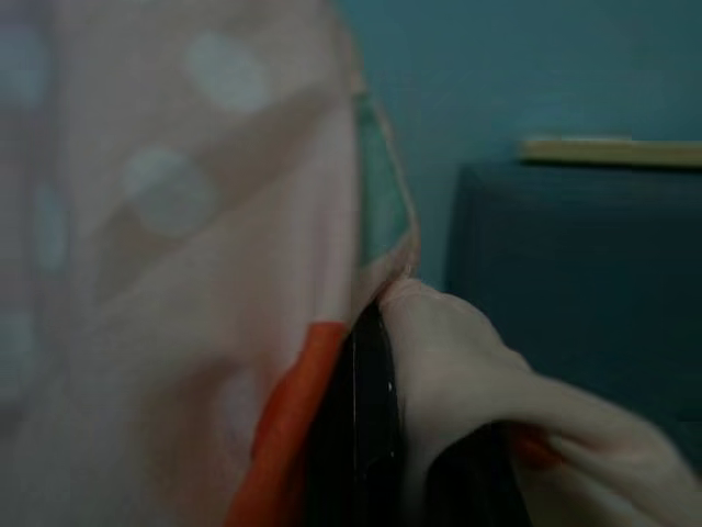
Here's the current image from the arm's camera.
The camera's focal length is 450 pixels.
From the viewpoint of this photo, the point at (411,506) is 2.4 inches away.
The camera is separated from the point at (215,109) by 3.4 inches.
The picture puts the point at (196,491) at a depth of 2.7 inches.
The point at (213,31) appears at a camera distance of 3.5 inches.
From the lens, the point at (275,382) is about 2.8 inches away.
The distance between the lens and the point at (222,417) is 2.8 inches.
